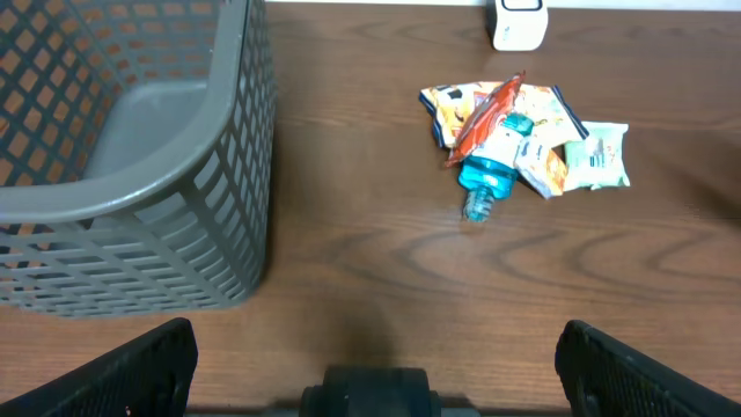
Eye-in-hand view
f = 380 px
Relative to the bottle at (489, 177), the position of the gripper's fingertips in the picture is lower.
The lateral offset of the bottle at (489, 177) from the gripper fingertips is 146mm right.
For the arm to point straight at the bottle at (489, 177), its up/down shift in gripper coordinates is 100mm down.
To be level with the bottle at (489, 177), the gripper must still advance 372mm.
